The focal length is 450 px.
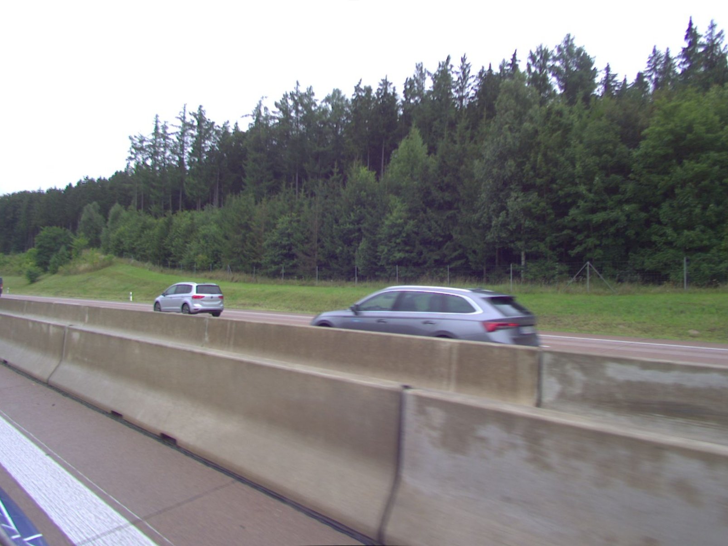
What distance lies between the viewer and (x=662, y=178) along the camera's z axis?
28199 mm

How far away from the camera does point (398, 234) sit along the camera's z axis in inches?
1626

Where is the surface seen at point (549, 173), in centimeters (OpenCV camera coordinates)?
(1294, -679, 3196)

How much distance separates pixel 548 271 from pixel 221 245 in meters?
42.4

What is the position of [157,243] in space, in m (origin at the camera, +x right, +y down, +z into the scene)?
(-35.49, -4.98, 77.28)

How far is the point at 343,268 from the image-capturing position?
152 ft

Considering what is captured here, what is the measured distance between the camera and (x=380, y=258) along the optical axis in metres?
41.7

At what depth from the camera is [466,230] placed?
3845cm

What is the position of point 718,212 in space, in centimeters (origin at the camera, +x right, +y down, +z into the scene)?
(2045, -341, 2653)

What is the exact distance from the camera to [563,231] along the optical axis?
31451 mm

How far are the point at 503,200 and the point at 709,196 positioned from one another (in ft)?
39.9

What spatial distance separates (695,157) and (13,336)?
110 feet

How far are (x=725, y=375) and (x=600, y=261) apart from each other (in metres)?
31.3

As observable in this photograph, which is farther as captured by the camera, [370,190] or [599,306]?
[370,190]

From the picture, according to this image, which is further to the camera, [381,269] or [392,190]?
[392,190]

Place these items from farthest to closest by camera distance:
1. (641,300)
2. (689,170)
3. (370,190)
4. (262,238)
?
(262,238)
(370,190)
(689,170)
(641,300)

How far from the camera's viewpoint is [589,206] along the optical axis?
30335 millimetres

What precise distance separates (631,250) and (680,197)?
5616mm

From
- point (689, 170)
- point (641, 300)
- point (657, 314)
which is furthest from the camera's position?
point (689, 170)

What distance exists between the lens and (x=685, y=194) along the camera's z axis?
3053 cm

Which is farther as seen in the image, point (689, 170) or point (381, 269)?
point (381, 269)

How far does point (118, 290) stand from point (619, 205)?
60980 mm

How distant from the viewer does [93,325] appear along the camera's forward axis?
11.5 meters
